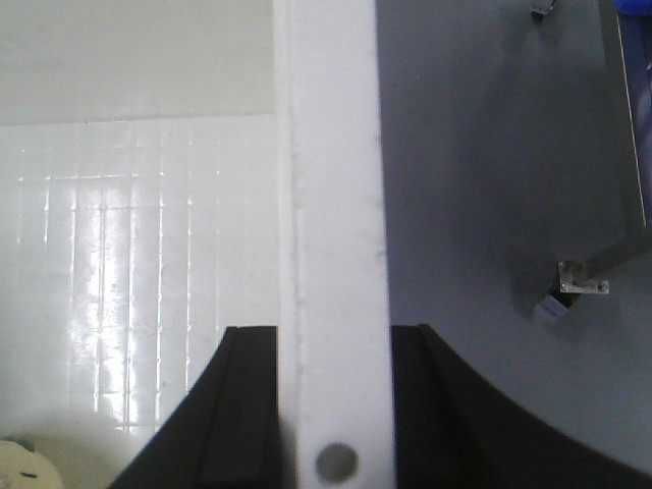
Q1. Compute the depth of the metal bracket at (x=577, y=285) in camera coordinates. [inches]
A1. 41.4 inches

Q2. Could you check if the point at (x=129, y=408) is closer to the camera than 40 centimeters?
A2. yes

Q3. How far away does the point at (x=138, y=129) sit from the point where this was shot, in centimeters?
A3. 31.7 centimeters

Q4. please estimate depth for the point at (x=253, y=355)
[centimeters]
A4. 9.9 centimeters

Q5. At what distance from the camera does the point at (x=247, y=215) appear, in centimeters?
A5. 30.6 centimeters

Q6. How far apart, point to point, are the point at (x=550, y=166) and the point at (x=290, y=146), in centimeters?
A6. 126.3 centimeters

